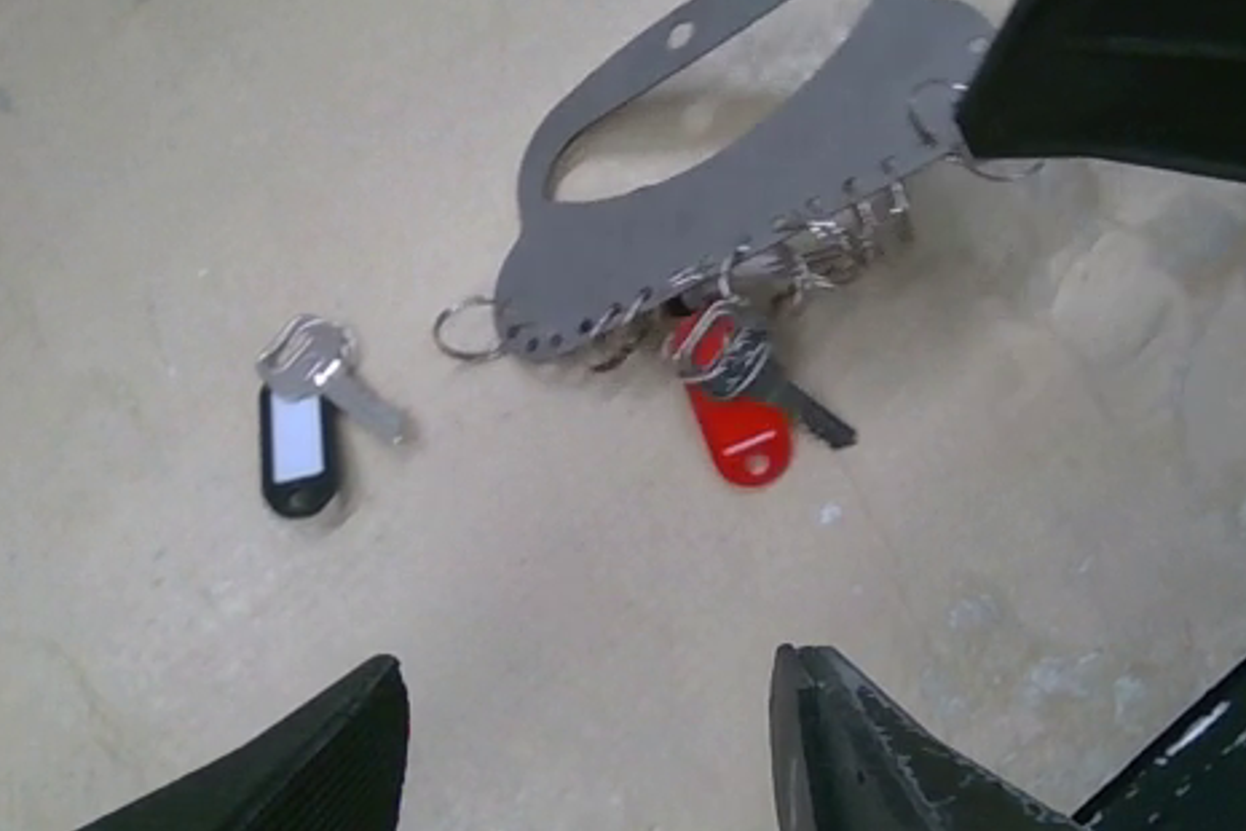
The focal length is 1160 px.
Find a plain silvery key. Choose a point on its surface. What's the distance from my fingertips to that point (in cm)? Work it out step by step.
Where the fingertips would meet: at (604, 666), depth ≈ 14.8 cm
Plain silvery key: at (746, 373), depth ≈ 30.4 cm
Ahead = object depth - fingertip depth = 30.4 - 14.8 = 15.6 cm
Right of the fingertips ≈ 2.9 cm
Down from the fingertips ≈ -5.1 cm
Distance = √(ahead² + right² + down²) = √(15.6² + 2.9² + (-5.1)²) = 16.7 cm
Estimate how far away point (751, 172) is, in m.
0.284
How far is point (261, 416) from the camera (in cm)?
32.7
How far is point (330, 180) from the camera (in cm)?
34.4
